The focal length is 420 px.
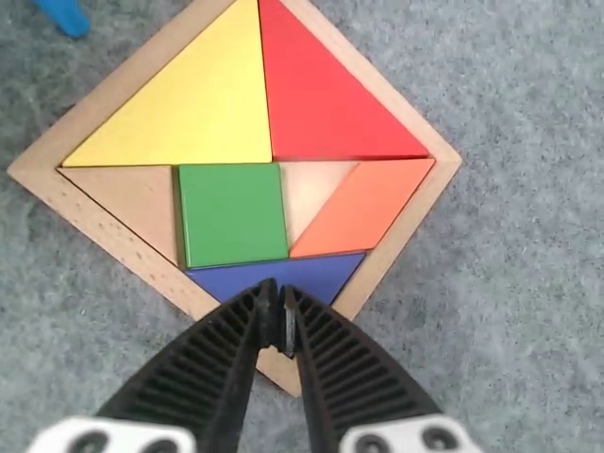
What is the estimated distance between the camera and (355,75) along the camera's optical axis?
0.17 meters

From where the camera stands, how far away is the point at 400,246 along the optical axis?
0.17 metres

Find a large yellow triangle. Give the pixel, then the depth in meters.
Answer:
(190, 105), 0.152 meters

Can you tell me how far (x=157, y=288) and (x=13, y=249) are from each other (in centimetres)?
4.6

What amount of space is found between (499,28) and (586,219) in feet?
0.35

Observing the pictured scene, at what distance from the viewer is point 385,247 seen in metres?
0.17

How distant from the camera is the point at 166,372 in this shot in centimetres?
8.9

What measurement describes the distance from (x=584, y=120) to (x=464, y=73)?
77 millimetres

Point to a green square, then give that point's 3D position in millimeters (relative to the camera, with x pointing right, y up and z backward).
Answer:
[231, 212], at (-28, 5, -151)

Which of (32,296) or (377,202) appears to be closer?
(32,296)

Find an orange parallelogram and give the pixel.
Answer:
(363, 202)

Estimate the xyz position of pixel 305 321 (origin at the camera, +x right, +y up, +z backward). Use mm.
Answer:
(-1, -25, -115)

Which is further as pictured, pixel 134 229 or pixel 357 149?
pixel 357 149

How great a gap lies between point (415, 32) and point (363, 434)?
0.592 feet

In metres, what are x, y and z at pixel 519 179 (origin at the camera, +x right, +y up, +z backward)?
(0.101, 0.023, -0.207)

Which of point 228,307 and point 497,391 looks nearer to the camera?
point 228,307

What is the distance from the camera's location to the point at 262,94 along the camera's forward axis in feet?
0.53

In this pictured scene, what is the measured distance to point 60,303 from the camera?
139mm

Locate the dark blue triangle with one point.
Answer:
(284, 274)

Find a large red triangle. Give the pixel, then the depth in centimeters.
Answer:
[321,105], 16.8 centimeters

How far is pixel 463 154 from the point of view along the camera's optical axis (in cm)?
19.8

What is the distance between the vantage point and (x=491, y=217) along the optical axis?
0.20 meters
